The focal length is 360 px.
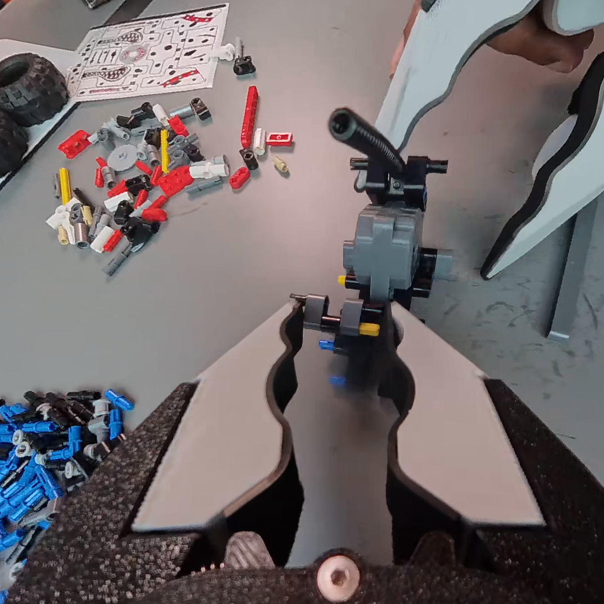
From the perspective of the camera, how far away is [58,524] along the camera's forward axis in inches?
2.54

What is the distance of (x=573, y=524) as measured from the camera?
52 mm

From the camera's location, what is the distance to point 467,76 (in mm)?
245

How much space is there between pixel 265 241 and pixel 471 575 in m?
0.200

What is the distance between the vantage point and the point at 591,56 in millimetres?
225

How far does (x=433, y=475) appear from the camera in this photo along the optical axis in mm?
64

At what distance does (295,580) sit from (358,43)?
0.335 meters

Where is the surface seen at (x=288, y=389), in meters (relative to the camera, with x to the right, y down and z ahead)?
(-0.003, 0.026, 0.105)

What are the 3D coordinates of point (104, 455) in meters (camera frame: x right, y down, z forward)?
(-0.091, 0.075, 0.181)

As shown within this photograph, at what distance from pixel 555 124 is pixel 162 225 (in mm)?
246

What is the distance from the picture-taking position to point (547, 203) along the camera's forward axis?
143mm

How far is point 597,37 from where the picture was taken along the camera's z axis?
0.230 metres

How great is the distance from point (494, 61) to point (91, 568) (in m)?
0.317

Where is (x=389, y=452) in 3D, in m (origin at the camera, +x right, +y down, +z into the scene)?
(0.020, 0.034, 0.077)

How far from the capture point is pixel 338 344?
15.4 centimetres

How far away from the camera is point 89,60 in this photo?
0.363 m
